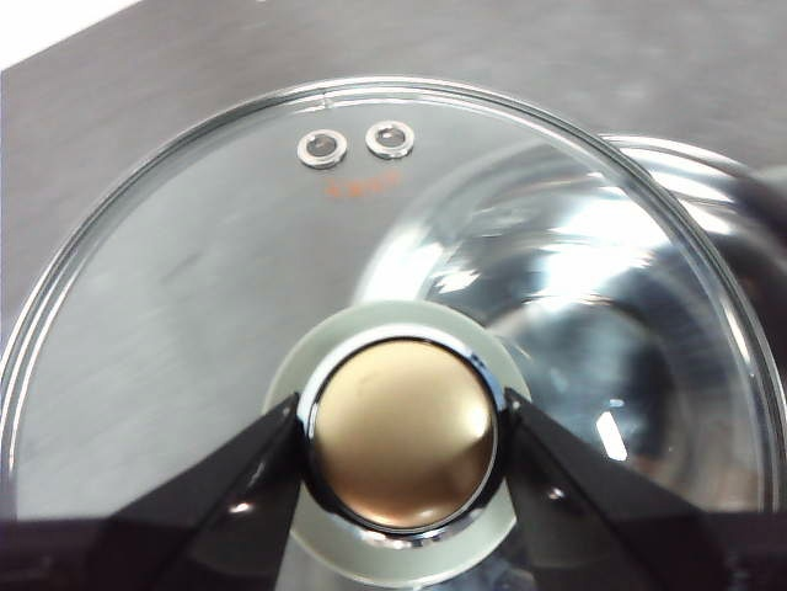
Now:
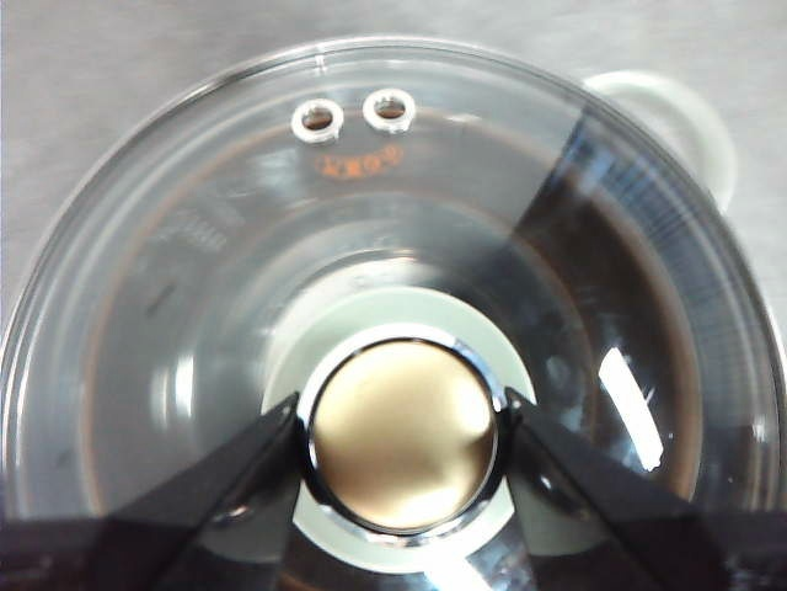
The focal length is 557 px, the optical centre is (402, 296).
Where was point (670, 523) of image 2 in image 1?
on the gripper
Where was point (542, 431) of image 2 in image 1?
on the gripper
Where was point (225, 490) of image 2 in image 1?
on the gripper
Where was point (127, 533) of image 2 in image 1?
on the gripper
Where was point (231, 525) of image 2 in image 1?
on the gripper
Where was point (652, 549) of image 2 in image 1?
on the gripper
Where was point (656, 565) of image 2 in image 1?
on the gripper
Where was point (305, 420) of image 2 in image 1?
moved
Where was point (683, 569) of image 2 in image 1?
on the gripper
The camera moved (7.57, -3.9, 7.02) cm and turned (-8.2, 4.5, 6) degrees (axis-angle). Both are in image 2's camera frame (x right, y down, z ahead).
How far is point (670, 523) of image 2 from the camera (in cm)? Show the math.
Match in image 1: it moves with the camera, so can't triangulate
Depth ≈ 6.8 cm
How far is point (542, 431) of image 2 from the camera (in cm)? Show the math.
Match in image 1: it moves with the camera, so can't triangulate
Depth ≈ 10.7 cm
